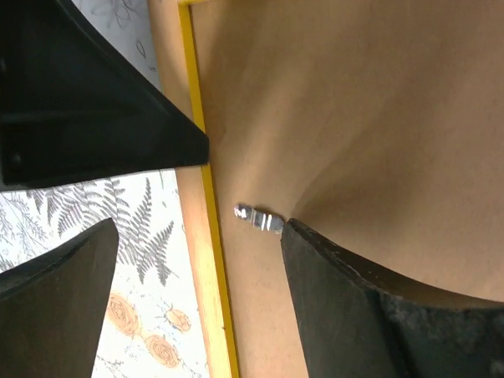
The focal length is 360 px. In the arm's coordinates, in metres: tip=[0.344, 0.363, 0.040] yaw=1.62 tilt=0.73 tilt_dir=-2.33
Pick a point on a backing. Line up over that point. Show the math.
Backing: at (387, 102)
Spot straight below the gripper: (236, 197)
Gap right in the picture ≈ 0.059 m
Gap up in the picture ≈ 0.051 m
Picture right, in the arm's axes = (cos(yaw), sin(yaw)) = (cos(1.62), sin(1.62)) = (-0.049, 0.999)
Picture up, in the arm's axes = (-sin(yaw), cos(yaw)) = (-0.999, -0.049)
Move = gap right * picture right + gap up * picture up = 0.059 * (-0.049, 0.999) + 0.051 * (-0.999, -0.049) = (-0.054, 0.056) m
Target = tip + move = (0.344, 0.363) + (-0.054, 0.056) = (0.290, 0.419) m
Distance to move = sqrt((-0.054)^2 + 0.056^2) = 0.078 m
Already lined up (within 0.02 m)? 0.078 >= 0.02, so no
